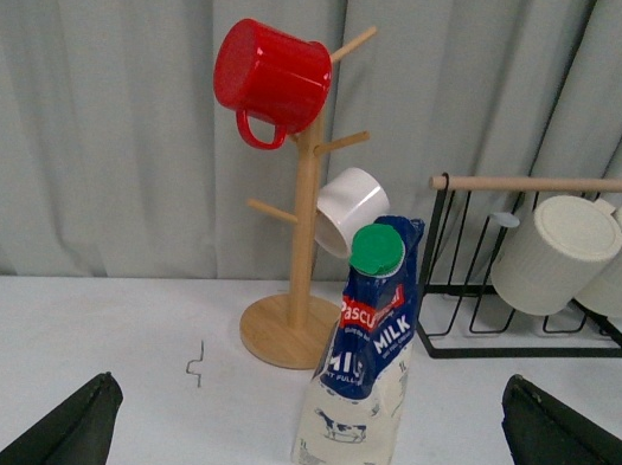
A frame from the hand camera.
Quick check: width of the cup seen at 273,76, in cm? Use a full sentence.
For the cup seen at 273,76, the width is 9.1 cm.
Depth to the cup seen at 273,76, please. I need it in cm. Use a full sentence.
Measured from the camera, the cup seen at 273,76 is 34.4 cm away.
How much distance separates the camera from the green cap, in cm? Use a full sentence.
The green cap appears at a camera distance of 28.2 cm.
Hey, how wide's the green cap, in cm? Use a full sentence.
The physical width of the green cap comes out to 3.0 cm.
